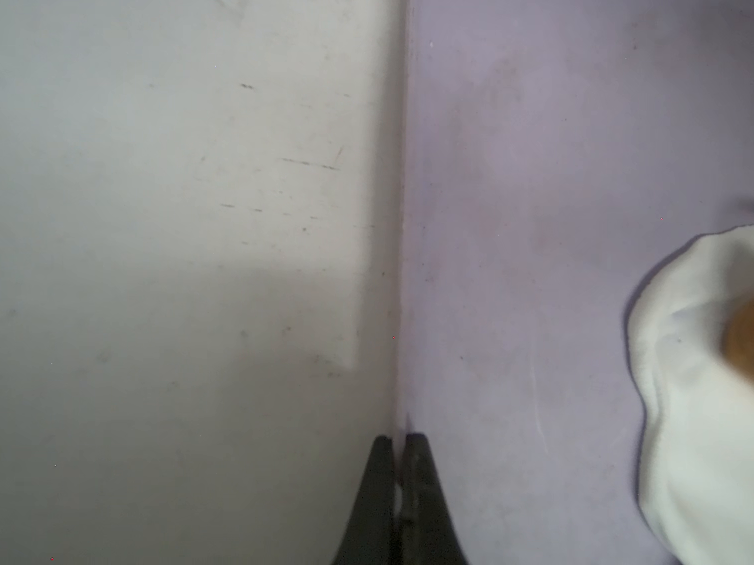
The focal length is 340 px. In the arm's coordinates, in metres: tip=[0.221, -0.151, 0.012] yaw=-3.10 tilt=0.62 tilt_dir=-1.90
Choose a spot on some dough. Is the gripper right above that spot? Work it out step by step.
Dough: pixel (728, 458)
Spot straight below the gripper: (393, 448)
Gap right in the image: about 0.115 m
Gap up in the image: about -0.011 m
Image right, in the arm's axes = (cos(yaw), sin(yaw)) = (cos(-3.10), sin(-3.10)) = (-0.999, -0.042)
Image up, in the arm's axes = (-sin(yaw), cos(yaw)) = (0.042, -0.999)
Move = gap right * image right + gap up * image up = 0.115 * (-0.999, -0.042) + (-0.011) * (0.042, -0.999) = (-0.115, 0.006) m
New position = tip + move = (0.221, -0.151) + (-0.115, 0.006) = (0.106, -0.145) m
Distance to move = sqrt((-0.115)^2 + 0.006^2) = 0.115 m
Lined up (within 0.02 m)? 0.115 >= 0.02, so no
